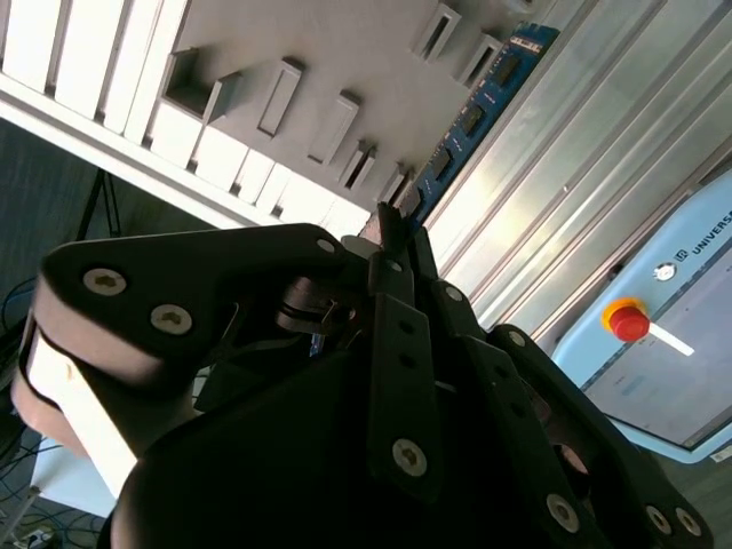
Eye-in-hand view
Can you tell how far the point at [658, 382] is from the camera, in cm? 43.3 cm
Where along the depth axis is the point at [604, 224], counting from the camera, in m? 0.384 m
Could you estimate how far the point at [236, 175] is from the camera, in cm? 38.2 cm
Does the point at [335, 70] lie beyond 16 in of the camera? no
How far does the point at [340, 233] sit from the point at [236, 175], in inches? 4.0 in
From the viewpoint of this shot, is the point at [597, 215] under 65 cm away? yes
